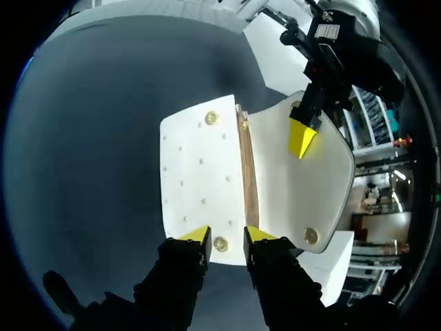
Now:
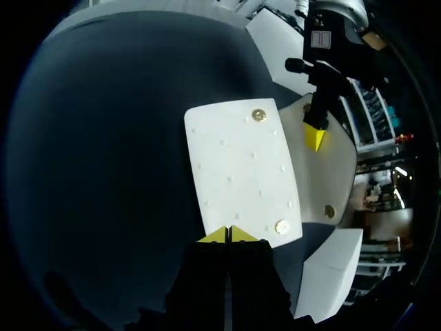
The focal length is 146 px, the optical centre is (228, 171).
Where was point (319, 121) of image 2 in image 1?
moved
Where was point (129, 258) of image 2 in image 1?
[125, 247]
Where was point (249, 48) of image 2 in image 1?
[244, 53]
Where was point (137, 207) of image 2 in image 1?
[133, 201]
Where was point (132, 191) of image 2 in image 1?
[130, 188]
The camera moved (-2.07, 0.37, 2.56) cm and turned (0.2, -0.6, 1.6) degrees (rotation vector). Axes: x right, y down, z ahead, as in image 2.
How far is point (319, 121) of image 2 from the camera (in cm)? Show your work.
Same point in image 1: it moved, so can't triangulate
Depth: about 15.0 cm
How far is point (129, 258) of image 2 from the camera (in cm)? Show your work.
Same point in image 1: (125, 247)
Lens distortion: too large to triangulate
Depth: about 14.6 cm
